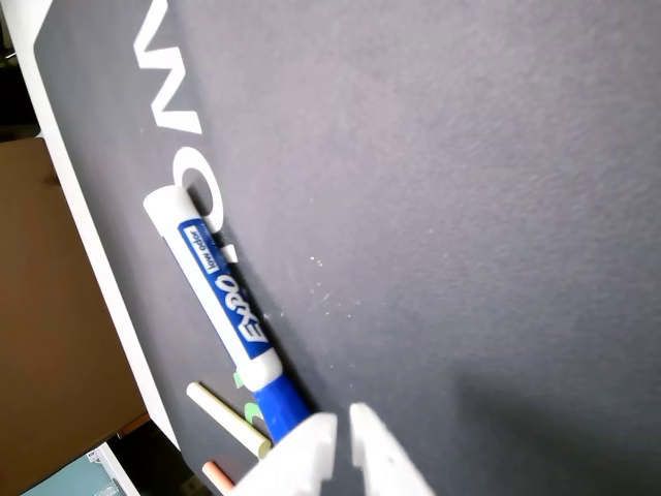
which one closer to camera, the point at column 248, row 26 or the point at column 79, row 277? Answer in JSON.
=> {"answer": "point at column 248, row 26"}
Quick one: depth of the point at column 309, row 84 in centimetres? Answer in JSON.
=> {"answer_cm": 9.3}
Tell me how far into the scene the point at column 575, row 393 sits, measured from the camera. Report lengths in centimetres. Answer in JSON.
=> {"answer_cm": 7.2}
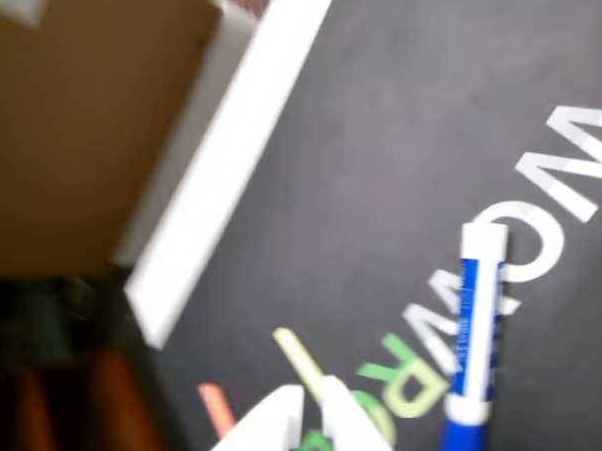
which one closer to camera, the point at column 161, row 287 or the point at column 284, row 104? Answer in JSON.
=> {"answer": "point at column 284, row 104"}
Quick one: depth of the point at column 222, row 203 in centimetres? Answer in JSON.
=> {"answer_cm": 31.9}
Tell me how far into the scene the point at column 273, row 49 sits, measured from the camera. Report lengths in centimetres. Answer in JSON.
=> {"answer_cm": 29.8}
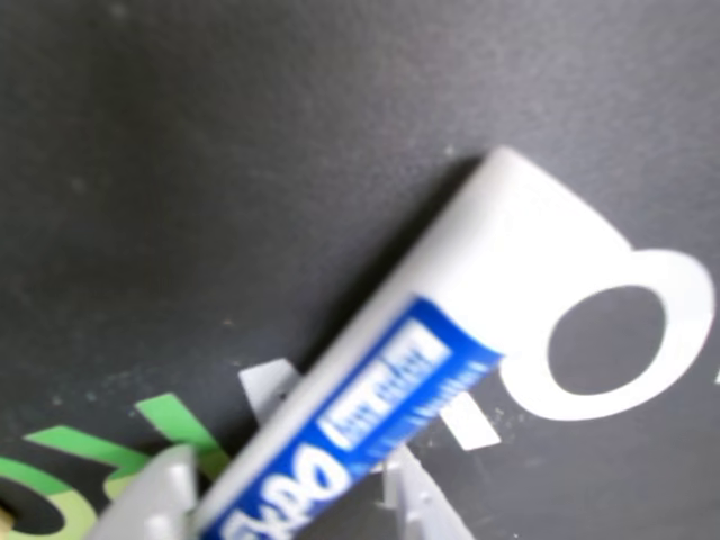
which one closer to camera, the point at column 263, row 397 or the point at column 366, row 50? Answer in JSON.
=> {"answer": "point at column 366, row 50"}
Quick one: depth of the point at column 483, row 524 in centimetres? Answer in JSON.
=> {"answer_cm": 10.4}
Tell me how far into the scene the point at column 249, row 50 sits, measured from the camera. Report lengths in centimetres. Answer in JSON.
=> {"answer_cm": 4.2}
